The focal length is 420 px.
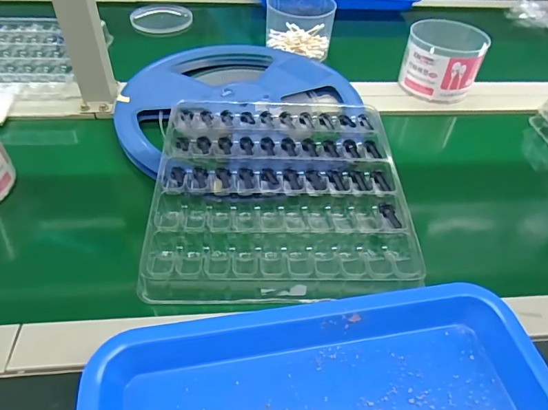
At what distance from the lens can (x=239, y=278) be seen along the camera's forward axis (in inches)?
14.36

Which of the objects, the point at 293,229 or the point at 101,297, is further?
the point at 101,297

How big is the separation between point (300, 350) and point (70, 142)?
0.451 m

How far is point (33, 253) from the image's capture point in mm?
531

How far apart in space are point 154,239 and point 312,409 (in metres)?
0.194

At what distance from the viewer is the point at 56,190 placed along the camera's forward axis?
54.8 centimetres

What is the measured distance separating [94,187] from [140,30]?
1.099 ft

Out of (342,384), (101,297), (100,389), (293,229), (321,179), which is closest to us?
(100,389)

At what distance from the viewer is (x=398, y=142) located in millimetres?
716

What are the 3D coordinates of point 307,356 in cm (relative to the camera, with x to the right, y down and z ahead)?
(2.7, 12.1, 33.5)

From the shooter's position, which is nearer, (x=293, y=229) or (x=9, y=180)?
(x=293, y=229)

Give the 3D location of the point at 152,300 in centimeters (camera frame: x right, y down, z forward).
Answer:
(-10.7, 8.5, 37.2)

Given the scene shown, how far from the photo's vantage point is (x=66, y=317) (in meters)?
0.566

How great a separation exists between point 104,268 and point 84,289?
39mm

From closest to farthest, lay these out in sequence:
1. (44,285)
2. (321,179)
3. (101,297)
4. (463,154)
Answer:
(321,179), (44,285), (101,297), (463,154)

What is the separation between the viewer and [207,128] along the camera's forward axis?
48.8 centimetres

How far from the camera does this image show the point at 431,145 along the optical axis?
0.710 m

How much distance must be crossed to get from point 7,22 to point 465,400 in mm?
805

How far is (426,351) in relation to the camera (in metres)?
0.344

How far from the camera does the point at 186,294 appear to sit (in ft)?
1.193

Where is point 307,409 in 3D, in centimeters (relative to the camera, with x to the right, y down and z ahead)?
(2.4, 15.0, 30.7)

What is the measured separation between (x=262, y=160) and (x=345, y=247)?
13.5cm
